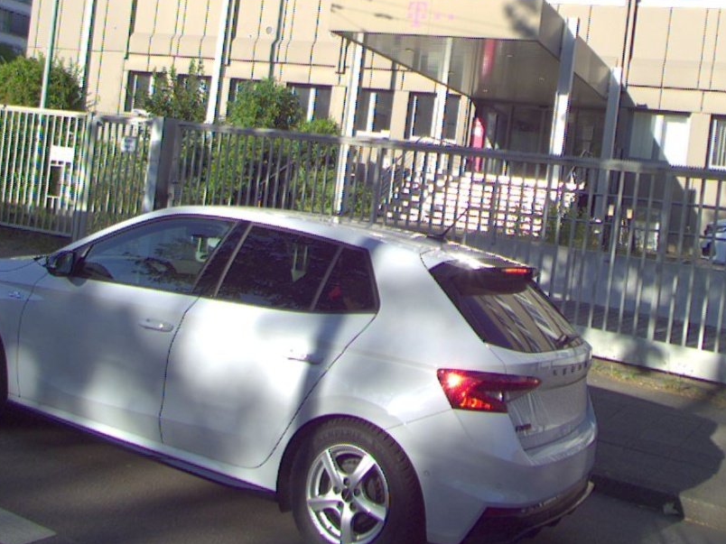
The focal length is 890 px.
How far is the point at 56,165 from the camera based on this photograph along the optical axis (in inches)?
525

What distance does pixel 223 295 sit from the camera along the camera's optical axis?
439 cm

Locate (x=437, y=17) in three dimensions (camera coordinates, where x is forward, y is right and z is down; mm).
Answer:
(18046, 1541, -5051)

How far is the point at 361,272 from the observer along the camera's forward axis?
13.7 feet

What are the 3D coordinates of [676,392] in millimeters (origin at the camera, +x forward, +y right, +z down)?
(8186, 2850, 1049)

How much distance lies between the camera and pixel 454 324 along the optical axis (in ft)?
12.5

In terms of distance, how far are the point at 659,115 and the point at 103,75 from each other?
68.5 feet

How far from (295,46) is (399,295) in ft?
91.5

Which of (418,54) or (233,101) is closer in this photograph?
(418,54)

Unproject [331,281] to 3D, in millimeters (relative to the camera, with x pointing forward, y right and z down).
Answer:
(4095, -140, 37)

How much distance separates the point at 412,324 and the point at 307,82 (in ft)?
90.6

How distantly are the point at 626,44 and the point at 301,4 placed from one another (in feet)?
37.2

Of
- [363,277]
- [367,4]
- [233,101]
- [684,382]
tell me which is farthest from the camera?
[233,101]

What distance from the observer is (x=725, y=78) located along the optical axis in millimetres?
24890

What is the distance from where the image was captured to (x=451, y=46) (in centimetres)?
1905

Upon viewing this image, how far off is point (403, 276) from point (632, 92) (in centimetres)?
2390

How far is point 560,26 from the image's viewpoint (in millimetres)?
18643

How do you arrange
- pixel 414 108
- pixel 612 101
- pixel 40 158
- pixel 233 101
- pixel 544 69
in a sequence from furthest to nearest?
pixel 233 101 > pixel 414 108 > pixel 612 101 > pixel 544 69 > pixel 40 158

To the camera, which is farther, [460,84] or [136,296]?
[460,84]

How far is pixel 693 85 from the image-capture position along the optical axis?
2527cm

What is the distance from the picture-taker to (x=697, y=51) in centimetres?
2532

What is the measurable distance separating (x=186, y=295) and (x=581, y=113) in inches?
958

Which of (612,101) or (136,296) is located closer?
(136,296)
